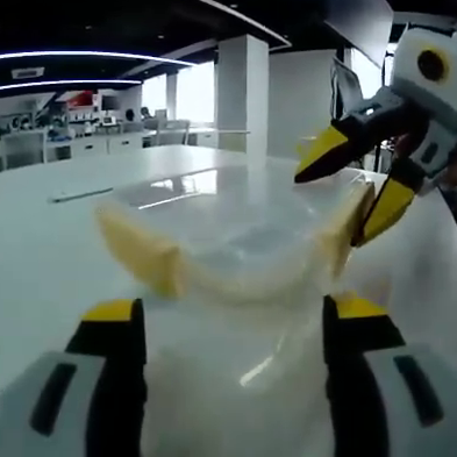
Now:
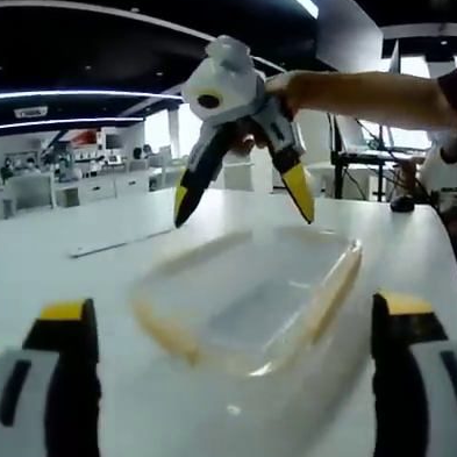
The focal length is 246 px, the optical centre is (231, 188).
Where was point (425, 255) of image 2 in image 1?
[427, 222]
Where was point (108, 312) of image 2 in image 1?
[83, 251]
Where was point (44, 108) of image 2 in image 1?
[41, 69]
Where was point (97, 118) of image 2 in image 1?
[94, 79]
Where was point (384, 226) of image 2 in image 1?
hidden
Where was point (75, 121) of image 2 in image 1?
[72, 82]
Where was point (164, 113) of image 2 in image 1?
[163, 77]
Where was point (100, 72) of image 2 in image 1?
[101, 33]
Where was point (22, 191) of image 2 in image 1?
[13, 148]
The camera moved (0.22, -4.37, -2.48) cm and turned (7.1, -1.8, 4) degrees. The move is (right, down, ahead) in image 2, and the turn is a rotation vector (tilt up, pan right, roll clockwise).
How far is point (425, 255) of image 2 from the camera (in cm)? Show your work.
Same point in image 1: (427, 222)
Lens distortion: too large to triangulate
Depth by eye ~ 30.5 cm
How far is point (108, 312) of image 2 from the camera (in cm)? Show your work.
Same point in image 1: (83, 251)
Lens distortion: too large to triangulate
Depth by eye ~ 24.1 cm
